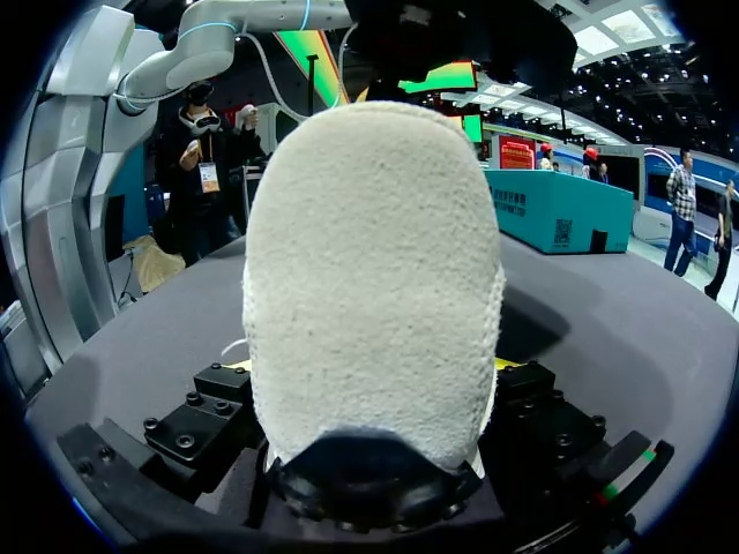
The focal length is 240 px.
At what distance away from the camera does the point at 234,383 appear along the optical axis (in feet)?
0.217

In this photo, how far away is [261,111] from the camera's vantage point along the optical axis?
403.5 centimetres

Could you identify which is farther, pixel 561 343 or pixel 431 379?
pixel 561 343

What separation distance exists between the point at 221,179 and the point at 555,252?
1.415 m

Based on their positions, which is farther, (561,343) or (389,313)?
(561,343)

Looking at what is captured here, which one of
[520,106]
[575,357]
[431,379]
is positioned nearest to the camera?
[431,379]

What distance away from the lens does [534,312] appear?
191 mm

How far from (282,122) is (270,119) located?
27.0 cm

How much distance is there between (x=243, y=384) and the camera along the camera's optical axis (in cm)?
6.7

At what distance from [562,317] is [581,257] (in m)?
0.246

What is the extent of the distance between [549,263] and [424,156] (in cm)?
36.0

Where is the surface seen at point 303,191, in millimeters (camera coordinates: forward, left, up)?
(52, 16, 17)

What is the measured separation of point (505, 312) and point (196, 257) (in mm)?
1371

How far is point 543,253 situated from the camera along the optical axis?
0.347 meters

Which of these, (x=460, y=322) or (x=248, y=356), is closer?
(x=460, y=322)

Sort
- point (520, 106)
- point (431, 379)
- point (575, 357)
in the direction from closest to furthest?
point (431, 379), point (575, 357), point (520, 106)

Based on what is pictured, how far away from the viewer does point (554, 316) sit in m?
0.179

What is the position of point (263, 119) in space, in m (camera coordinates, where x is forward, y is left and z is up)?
(4.050, 2.296, 3.030)

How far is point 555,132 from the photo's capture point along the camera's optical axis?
5606 millimetres

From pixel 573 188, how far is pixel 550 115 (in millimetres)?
9060

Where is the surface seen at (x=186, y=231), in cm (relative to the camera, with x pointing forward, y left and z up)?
(98.1, 96.8, 17.6)

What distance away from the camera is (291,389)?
50 millimetres

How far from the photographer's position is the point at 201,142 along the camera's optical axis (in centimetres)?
88.9
